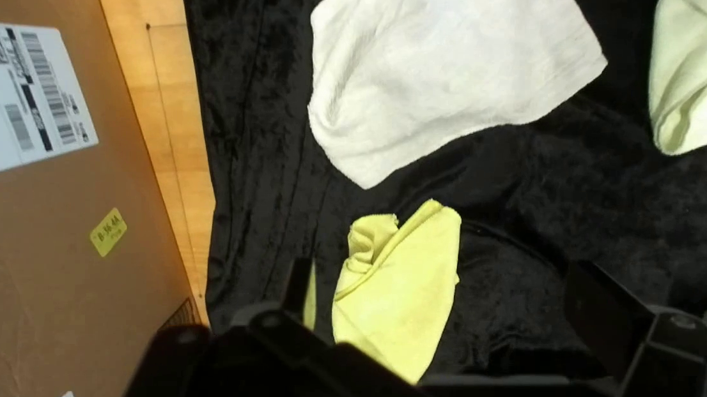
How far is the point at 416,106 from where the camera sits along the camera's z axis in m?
0.425

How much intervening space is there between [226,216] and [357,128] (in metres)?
0.178

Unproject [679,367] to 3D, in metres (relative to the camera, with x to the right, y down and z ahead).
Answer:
(0.063, 0.033, 0.090)

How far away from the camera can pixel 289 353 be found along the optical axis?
4.00 inches

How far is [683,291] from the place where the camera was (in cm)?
48.5

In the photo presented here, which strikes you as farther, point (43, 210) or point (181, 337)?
point (43, 210)

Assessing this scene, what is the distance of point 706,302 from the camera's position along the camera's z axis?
1.590 feet

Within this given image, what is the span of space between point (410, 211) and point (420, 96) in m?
0.130

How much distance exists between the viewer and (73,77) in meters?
0.416

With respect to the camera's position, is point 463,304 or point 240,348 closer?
point 240,348

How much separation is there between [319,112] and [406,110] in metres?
0.081

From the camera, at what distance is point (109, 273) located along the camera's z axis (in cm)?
41.9

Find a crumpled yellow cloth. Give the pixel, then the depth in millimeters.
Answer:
(403,296), 470 millimeters

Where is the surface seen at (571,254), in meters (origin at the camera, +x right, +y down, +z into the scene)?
(0.228, 0.059, 0.489)

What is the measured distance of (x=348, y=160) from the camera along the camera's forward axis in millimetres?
472

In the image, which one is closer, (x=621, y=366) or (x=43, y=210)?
(x=621, y=366)

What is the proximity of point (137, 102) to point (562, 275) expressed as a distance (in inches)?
19.21

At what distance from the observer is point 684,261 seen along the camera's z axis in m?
0.477

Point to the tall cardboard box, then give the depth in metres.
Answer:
(69, 265), 0.375 metres
